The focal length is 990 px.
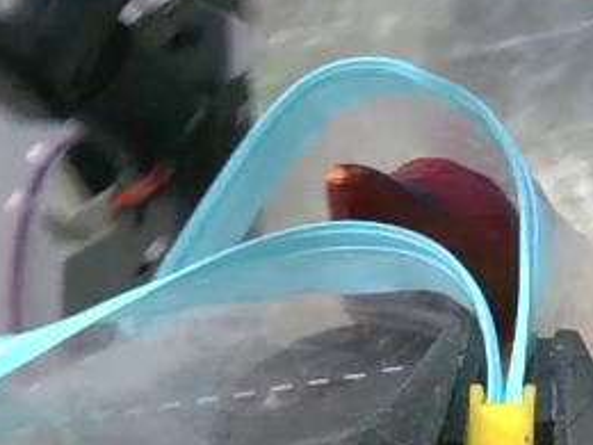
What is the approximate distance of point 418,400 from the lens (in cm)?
10.7

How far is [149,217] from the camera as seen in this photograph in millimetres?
557

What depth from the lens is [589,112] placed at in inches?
16.48

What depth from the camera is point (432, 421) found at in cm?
10.1

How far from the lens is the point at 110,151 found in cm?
56.0

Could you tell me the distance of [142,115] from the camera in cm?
53.8
